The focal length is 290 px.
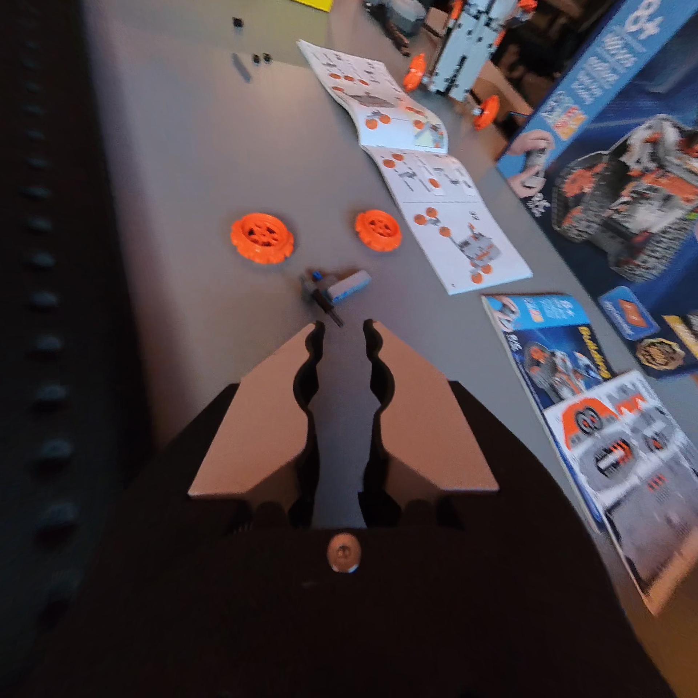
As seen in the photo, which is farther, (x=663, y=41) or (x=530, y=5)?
(x=530, y=5)

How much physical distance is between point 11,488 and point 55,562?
0.094 ft

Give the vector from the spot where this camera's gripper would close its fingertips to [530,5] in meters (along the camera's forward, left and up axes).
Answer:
(0.171, -0.202, 0.367)

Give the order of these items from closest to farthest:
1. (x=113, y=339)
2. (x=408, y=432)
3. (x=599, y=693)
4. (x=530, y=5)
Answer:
(x=599, y=693) < (x=408, y=432) < (x=113, y=339) < (x=530, y=5)

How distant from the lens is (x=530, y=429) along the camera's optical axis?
214 millimetres

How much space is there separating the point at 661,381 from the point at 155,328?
1.486 feet

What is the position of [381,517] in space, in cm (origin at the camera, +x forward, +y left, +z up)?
(15.3, -1.7, -8.8)

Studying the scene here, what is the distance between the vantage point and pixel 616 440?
0.778ft

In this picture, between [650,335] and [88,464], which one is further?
[650,335]

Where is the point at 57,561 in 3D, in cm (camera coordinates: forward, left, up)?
(9.4, 9.3, -6.8)

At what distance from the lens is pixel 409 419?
81 millimetres

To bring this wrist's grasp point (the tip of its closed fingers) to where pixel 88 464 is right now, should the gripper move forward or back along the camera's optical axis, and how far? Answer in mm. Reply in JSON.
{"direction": "back", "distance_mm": 47}

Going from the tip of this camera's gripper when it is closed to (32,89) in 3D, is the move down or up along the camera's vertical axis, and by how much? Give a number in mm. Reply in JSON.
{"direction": "up", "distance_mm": 136}

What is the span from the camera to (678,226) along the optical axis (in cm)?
25.7

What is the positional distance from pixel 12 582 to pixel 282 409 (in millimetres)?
98

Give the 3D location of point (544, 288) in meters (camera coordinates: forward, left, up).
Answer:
(0.304, -0.203, 0.062)

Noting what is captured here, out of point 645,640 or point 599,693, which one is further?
point 645,640

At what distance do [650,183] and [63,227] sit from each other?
1.446 ft

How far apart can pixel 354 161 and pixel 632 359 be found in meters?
0.346

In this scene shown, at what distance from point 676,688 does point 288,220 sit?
37.7 cm

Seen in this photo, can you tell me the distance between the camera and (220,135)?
0.236 m

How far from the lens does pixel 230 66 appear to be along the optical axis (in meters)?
0.282

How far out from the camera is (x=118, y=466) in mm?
110

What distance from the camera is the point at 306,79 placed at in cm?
32.1

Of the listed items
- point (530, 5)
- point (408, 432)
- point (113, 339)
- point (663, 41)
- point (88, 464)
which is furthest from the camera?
point (530, 5)

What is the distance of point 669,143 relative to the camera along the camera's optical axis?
0.827 ft

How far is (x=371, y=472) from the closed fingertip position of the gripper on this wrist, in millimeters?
83
